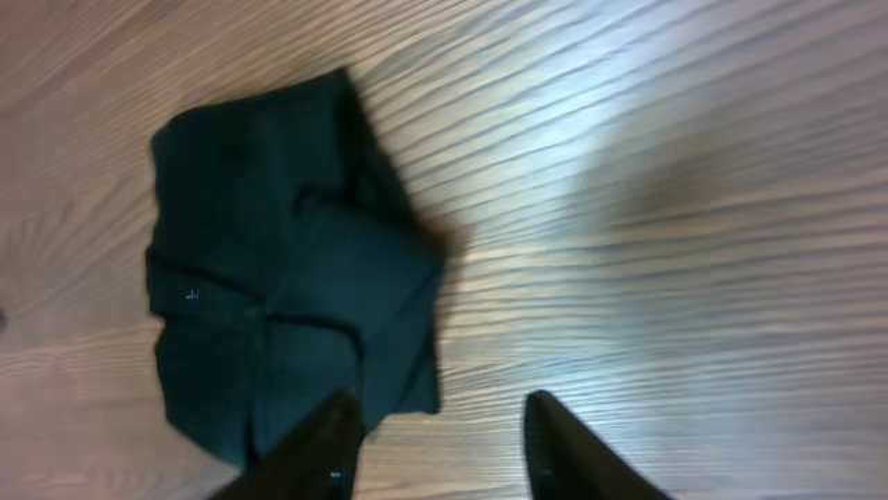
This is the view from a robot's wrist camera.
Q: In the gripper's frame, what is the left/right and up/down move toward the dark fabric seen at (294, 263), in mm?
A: left 87 mm / down 48 mm
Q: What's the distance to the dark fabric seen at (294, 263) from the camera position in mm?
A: 267 mm
